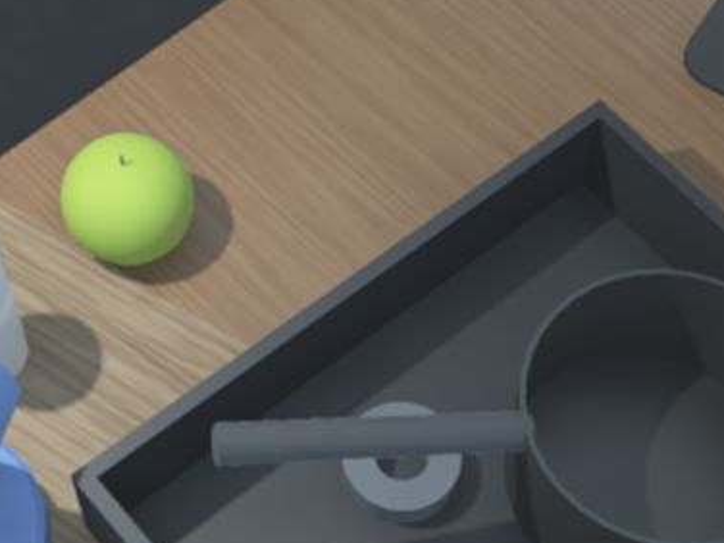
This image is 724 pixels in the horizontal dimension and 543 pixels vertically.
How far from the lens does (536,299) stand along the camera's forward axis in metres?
1.03

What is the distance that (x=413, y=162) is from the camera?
3.550ft

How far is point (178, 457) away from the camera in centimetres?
93.4

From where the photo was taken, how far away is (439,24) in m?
1.14

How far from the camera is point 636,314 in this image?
96.6cm

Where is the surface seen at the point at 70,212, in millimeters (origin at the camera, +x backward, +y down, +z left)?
(-987, -35, 175)

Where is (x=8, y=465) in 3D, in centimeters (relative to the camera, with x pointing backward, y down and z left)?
(-91.9, 10.9, 20.0)

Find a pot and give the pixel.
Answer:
(626, 434)

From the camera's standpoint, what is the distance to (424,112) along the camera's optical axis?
110.3cm

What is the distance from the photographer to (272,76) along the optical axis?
1114mm

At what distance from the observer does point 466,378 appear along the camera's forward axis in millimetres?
996
